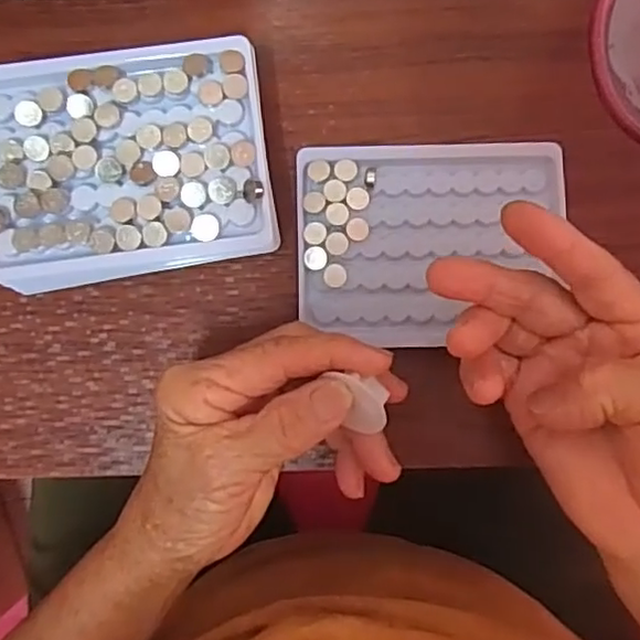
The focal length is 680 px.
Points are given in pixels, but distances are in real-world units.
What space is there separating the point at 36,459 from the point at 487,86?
0.948 feet

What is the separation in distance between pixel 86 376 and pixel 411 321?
0.533 feet

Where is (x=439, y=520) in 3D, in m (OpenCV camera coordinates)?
(0.082, 0.133, 0.492)

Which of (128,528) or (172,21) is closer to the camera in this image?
(128,528)

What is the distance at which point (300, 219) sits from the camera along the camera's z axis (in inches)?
12.98

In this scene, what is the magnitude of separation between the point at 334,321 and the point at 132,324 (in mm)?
102

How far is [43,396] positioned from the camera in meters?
0.341

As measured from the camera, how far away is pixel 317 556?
1.334 ft

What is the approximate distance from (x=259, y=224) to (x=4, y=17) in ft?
0.601

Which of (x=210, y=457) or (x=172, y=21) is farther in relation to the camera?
(x=172, y=21)

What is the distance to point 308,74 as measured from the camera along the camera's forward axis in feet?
1.135

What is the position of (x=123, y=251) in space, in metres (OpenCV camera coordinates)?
(-0.087, -0.032, 0.296)

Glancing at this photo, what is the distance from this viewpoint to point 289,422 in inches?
10.75

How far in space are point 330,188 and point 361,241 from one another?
30 millimetres

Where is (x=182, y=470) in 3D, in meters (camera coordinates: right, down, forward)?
(-0.055, 0.057, 0.278)

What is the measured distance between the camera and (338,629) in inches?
12.97

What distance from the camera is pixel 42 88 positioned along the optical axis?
0.298 m

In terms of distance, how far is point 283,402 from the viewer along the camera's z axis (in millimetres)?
278

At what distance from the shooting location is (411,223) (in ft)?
1.087

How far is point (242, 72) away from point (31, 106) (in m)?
0.097
